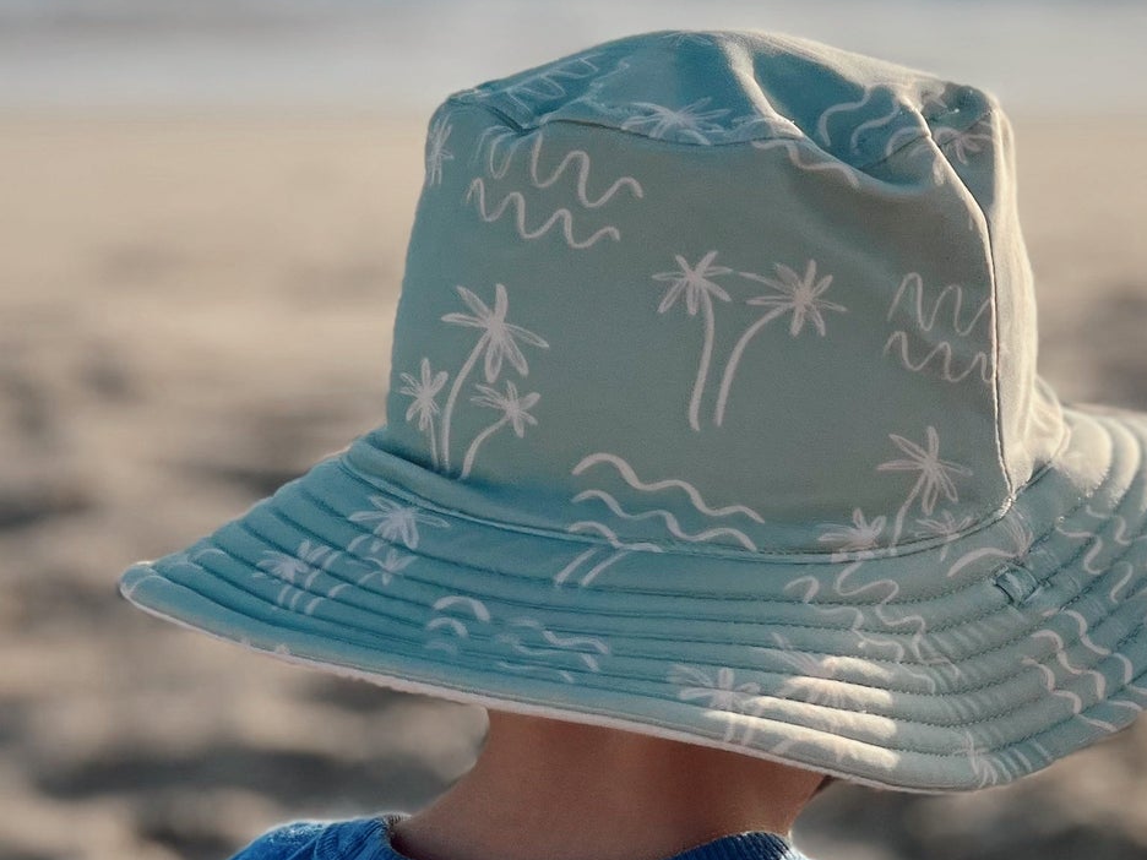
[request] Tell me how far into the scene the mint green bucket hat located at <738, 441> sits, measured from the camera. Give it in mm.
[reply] 982 mm.
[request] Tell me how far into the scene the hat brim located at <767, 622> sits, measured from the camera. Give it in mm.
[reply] 978 mm.
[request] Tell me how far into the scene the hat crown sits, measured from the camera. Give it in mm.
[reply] 970 mm.
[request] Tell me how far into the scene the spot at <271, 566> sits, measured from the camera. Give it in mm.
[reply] 1028 mm.
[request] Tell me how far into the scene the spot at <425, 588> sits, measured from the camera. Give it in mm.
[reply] 993 mm.
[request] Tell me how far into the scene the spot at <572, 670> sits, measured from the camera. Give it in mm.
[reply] 957 mm.
